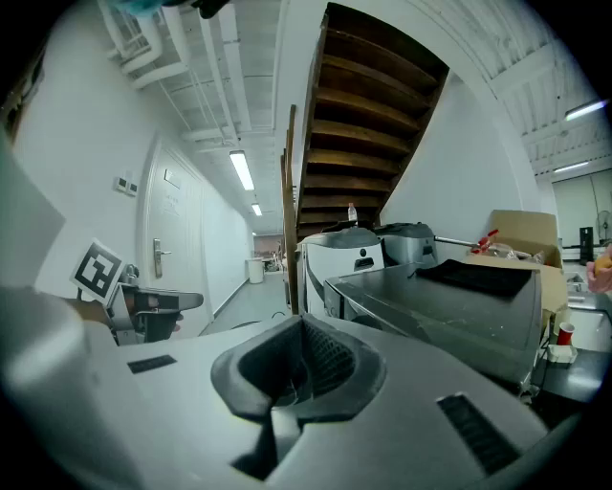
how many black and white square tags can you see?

there's one black and white square tag.

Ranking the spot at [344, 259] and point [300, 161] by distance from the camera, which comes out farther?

point [300, 161]

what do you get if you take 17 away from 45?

45 minus 17 is 28.

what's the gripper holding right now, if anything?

nothing that i can see

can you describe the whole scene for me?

it's a wide fisheye view of an indoor space with white walls, a corridor on the left and a dark wooden staircase going up in the middle. a big grey surface with a black-rimmed opening fills the front, and there are bulky grey and white machines behind it. on the right there's an open cardboard box and some clutter.

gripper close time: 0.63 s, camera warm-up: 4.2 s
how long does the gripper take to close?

it takes 0.63 s to close.

